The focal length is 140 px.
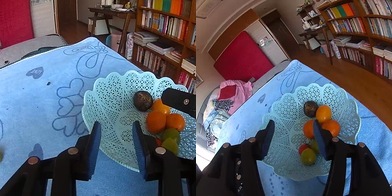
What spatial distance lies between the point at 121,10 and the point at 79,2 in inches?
144.46

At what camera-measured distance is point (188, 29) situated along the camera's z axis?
3.056 feet

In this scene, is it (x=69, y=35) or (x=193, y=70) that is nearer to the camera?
(x=193, y=70)

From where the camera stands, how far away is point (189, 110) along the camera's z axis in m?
0.09

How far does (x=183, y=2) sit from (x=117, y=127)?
1.44 m

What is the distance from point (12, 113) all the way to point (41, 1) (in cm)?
328.3

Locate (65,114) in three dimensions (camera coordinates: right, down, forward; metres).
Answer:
(-0.065, 0.034, 0.268)

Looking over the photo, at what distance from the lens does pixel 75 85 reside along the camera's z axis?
33.5 cm

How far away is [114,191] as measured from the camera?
0.16 metres

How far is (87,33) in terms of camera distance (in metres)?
3.23

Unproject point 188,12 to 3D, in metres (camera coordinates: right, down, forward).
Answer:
(0.850, -0.836, 0.894)

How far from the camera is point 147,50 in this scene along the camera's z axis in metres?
1.63

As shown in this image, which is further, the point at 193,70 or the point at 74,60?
the point at 193,70

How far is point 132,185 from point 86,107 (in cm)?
13.2

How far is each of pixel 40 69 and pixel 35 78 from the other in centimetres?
4.8

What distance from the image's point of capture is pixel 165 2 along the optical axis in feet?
3.57

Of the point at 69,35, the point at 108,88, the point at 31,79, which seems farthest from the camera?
the point at 69,35

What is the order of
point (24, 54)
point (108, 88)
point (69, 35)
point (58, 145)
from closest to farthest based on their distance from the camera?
point (58, 145)
point (108, 88)
point (24, 54)
point (69, 35)

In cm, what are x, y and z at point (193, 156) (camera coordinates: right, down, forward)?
(12.7, 8.4, 14.0)

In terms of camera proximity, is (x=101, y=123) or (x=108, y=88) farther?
(x=108, y=88)

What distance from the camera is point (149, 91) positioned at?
274 mm

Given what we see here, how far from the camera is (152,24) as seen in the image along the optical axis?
54.79 inches

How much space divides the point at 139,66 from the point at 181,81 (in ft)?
2.25
